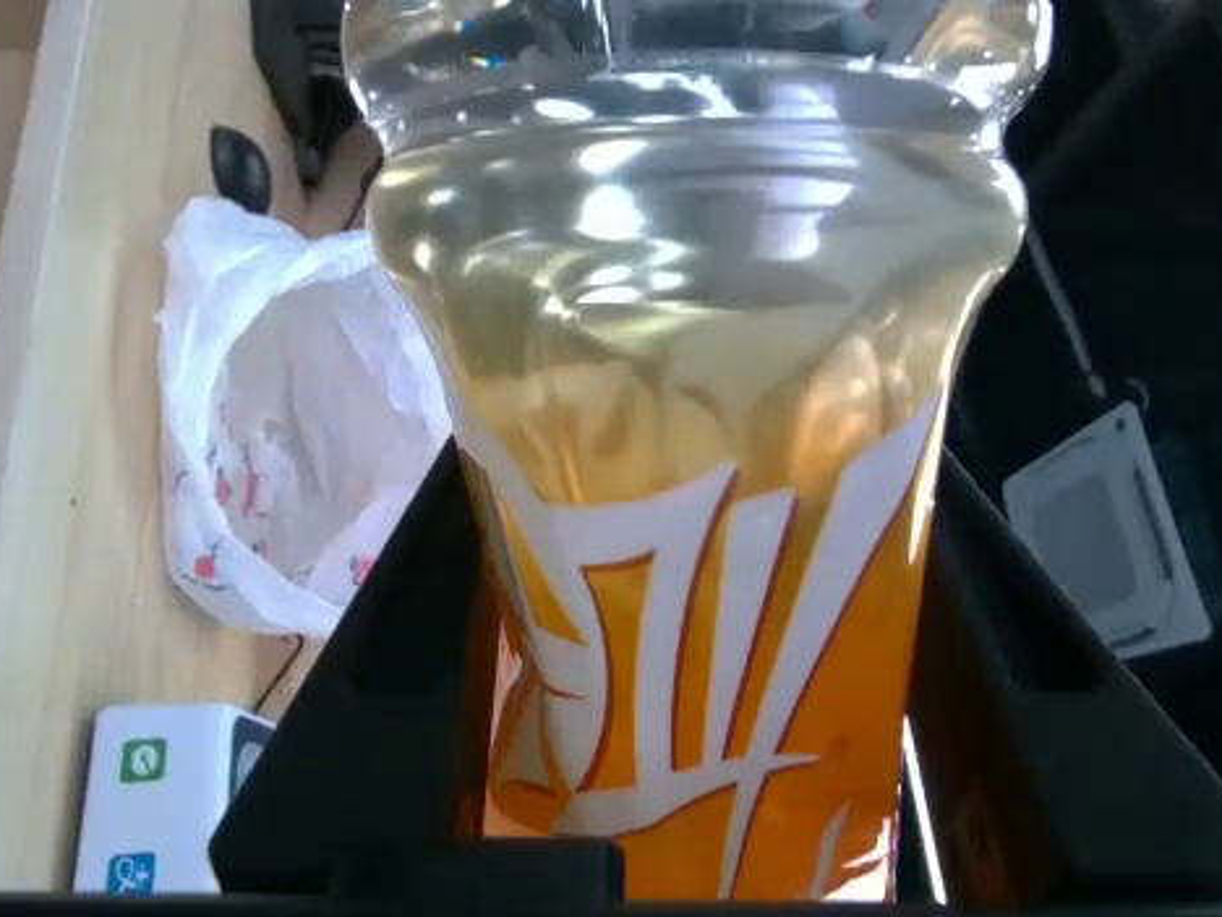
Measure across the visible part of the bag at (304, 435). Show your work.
Physical span ≈ 25.7 cm
Opposite edges: (304, 239), (304, 633)
Span in pixels = 633 − 239 = 394 px
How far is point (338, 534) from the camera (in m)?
0.69
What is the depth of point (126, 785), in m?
0.36
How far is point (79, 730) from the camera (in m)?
0.37
